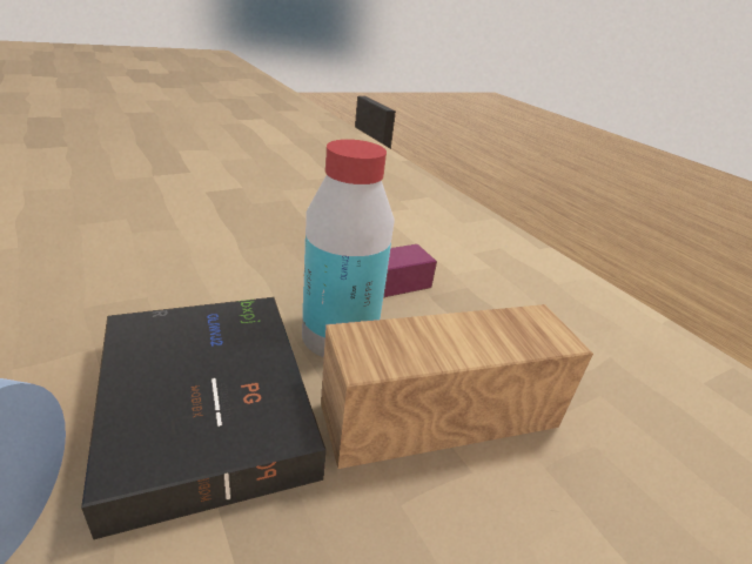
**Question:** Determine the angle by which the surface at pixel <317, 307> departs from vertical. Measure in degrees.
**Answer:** 0

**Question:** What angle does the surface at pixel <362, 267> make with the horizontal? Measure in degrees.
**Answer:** 90

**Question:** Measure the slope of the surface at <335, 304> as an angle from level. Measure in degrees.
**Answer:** 90

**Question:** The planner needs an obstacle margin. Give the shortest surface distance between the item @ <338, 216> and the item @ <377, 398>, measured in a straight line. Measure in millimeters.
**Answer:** 31

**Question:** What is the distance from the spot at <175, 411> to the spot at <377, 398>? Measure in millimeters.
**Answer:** 89

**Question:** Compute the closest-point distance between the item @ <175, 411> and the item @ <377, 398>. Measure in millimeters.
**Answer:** 8

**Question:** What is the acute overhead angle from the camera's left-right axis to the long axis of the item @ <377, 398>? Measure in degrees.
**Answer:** 17

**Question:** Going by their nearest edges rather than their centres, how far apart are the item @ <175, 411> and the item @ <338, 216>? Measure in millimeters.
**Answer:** 14

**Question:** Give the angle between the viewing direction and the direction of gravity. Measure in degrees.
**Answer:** 58

